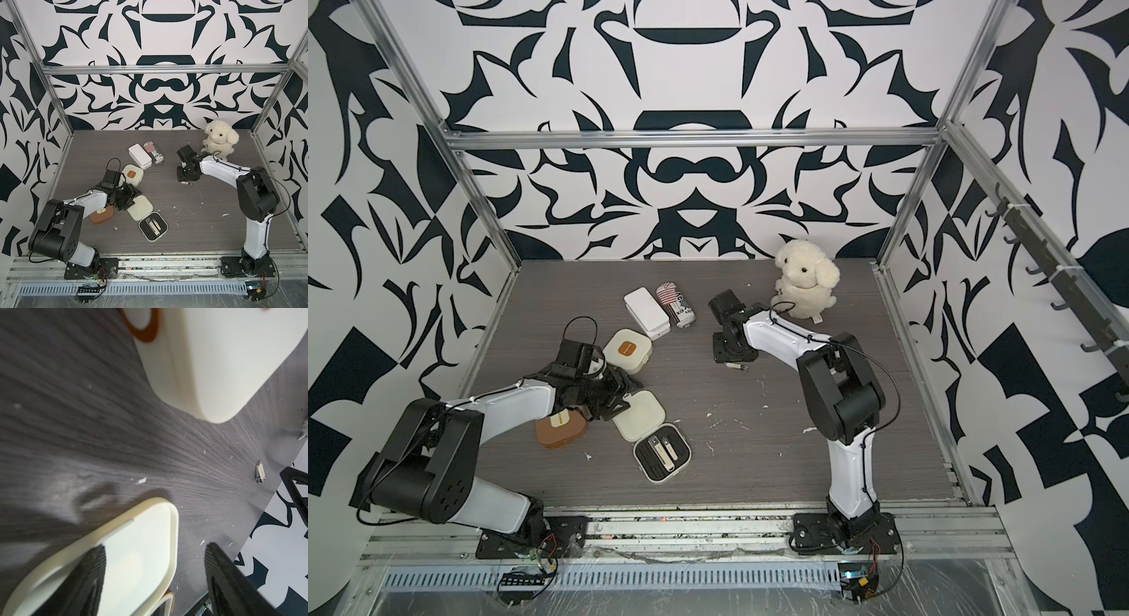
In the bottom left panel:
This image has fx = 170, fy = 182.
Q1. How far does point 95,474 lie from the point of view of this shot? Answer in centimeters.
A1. 7.6

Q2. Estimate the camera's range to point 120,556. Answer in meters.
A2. 0.108

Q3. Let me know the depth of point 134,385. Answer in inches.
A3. 2.8

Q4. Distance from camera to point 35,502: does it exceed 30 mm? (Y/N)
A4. Y.

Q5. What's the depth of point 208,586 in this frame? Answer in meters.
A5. 0.091

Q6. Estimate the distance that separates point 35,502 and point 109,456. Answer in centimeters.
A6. 3.2

